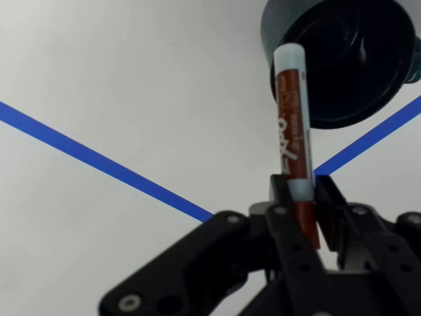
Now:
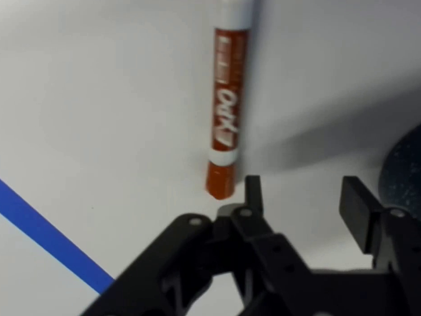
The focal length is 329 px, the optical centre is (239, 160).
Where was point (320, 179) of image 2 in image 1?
[227, 59]
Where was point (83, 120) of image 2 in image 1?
[72, 71]
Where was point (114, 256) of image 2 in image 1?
[133, 158]
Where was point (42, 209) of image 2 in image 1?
[79, 138]
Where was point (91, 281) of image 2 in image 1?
[129, 180]
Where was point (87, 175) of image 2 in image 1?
[91, 106]
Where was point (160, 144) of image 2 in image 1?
[120, 71]
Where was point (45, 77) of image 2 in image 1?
[41, 52]
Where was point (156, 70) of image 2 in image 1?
[94, 25]
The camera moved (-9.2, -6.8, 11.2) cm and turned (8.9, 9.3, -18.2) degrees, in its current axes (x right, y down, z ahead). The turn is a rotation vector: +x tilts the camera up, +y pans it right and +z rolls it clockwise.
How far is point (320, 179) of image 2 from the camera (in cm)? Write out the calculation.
In image 1: (227, 59)
Lens distortion: small
With the camera's turn undone = (227, 59) rotated by (-8.9, -9.3, 18.2) degrees = (199, 104)
Disparity in x = 199 - 320 = -121 px
Pixels from centre = 199 - 239 = -40 px
Depth = (focal length * move right - pixels from centre * move ahead) / disparity = (329 * (-9.2) - (-40) * 11.2) / (-121) = (-3026.8 - (-448)) / (-121) = -2578.8 / (-121) = 21.3 cm
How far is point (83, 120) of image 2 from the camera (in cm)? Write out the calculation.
In image 1: (72, 71)
Lens distortion: small
With the camera's turn undone = (72, 71) rotated by (-8.9, -9.3, 18.2) degrees = (40, 60)
Disparity in y = 60 - 120 = -60 px
Pixels from centre = 60 - 160 = -100 px
Depth = (focal length * move down - pixels from centre * move ahead) / disparity = (329 * (-6.8) - (-100) * 11.2) / (-60) = (-2237.2 - (-1120)) / (-60) = -1117.2 / (-60) = 18.6 cm
